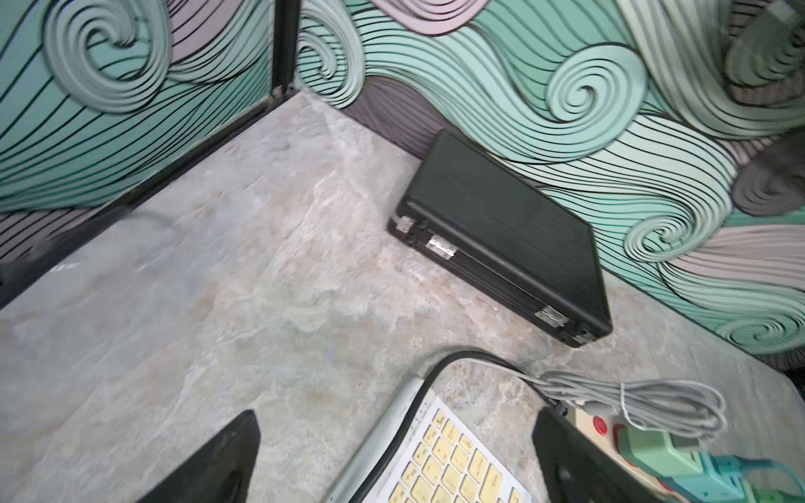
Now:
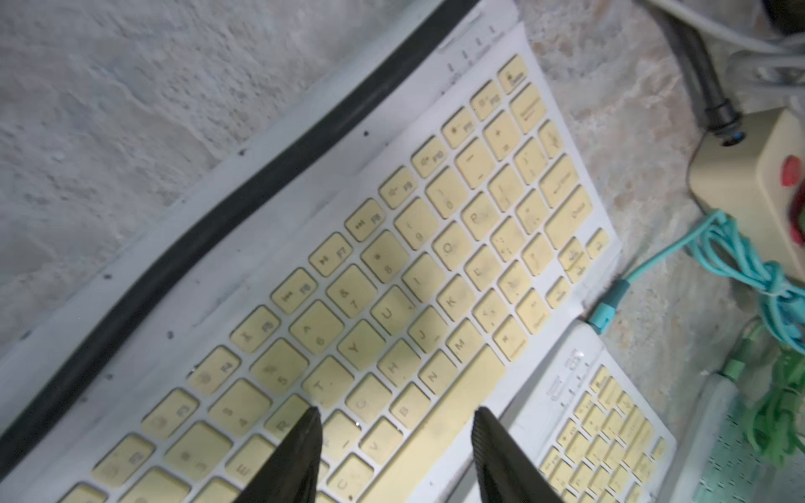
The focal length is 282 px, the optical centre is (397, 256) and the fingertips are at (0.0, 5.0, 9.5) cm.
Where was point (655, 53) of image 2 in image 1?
[506, 378]
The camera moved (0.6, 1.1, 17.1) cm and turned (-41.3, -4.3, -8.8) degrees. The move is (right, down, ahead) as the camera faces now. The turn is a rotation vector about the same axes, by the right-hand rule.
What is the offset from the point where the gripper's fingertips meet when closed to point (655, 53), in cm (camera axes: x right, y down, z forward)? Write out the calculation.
Same point in image 1: (506, 378)
Lens distortion: small
Without the rotation = (506, 378) rotated by (41.3, 4.3, 8.8) degrees = (521, 183)
Disparity in x = 521 − 655 = -134 px
Pixels from centre = 521 − 397 = 124 px
Depth = (focal length × move right − pixels from centre × move ahead) / disparity = (282 × 0.6 − 124 × 17.1) / (-134) = (169.2 − 2120.4) / (-134) = -1951.2 / (-134) = 14.6 cm
Right of the camera ≈ 13.4 cm
Down from the camera ≈ -9.9 cm
Offset = (right, down, depth) − fingertips = (13.4, -9.9, 14.6) − (0.0, 5.0, 9.5) = (13.4, -14.9, 5.1) cm
Would closing now pinch that exact spot? no
